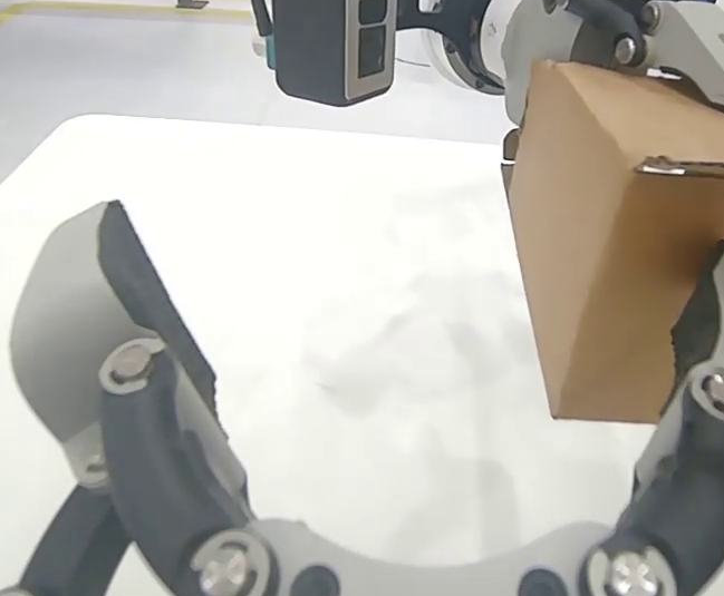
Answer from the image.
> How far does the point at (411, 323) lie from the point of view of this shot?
39.3 centimetres.
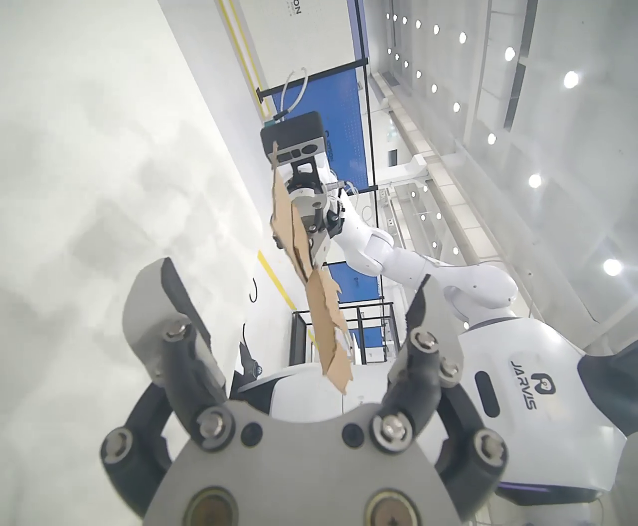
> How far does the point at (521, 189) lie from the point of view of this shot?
364.6 centimetres.
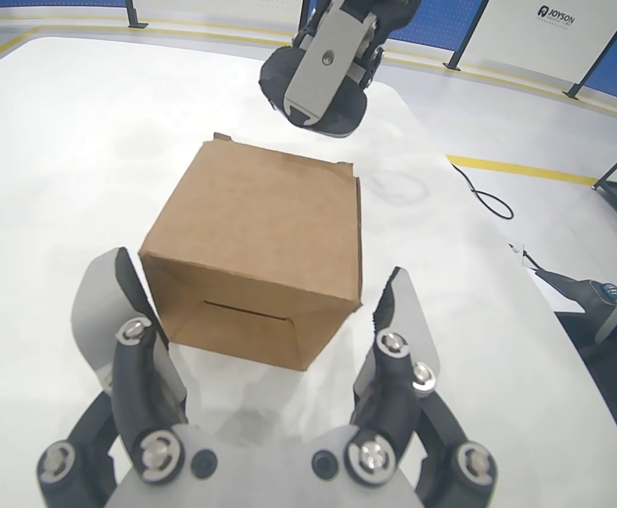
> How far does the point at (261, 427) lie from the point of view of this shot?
13.5 centimetres.
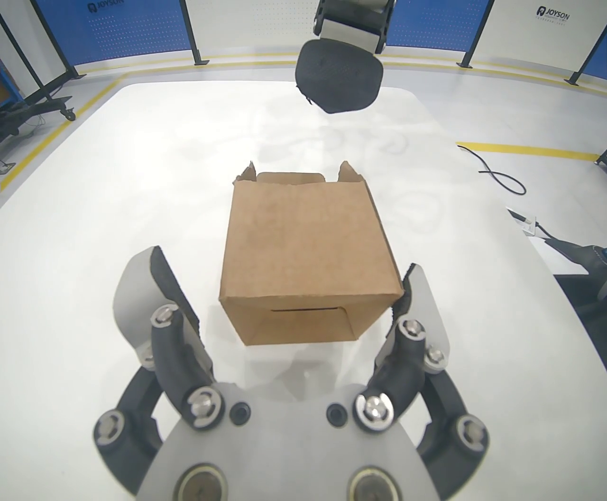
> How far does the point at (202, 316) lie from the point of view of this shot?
17.2 centimetres.
